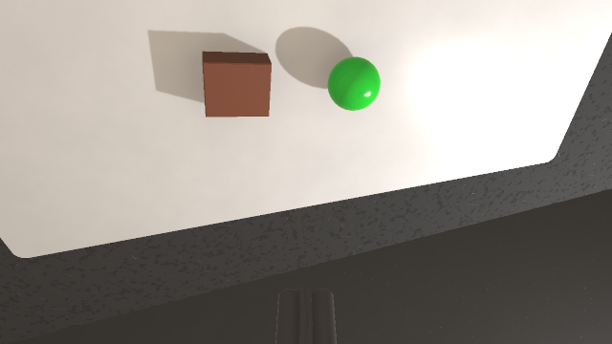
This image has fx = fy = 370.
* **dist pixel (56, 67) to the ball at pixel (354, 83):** 215 mm.
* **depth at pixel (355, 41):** 303 mm.
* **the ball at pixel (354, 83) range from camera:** 281 mm.
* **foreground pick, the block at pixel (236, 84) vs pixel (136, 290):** The block at pixel (236, 84).
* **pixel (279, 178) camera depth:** 370 mm.
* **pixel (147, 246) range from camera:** 384 mm.
